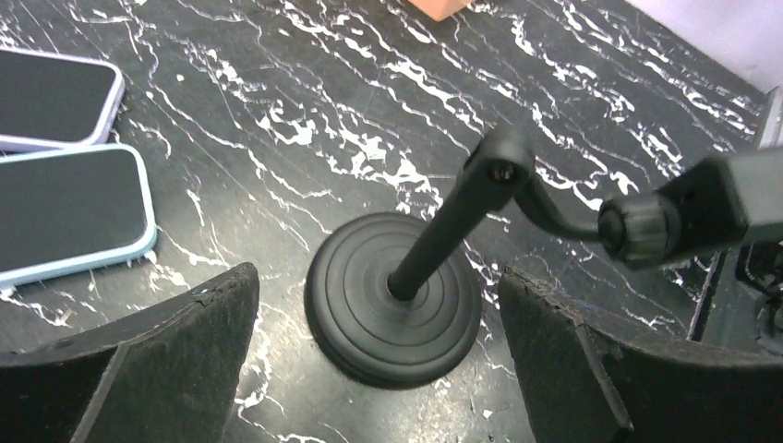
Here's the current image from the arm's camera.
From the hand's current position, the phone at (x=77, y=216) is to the left.
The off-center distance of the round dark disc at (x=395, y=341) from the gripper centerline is 9 mm to the right.
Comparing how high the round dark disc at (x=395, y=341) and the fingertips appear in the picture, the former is lower.
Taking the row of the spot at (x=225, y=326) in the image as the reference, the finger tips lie above it.
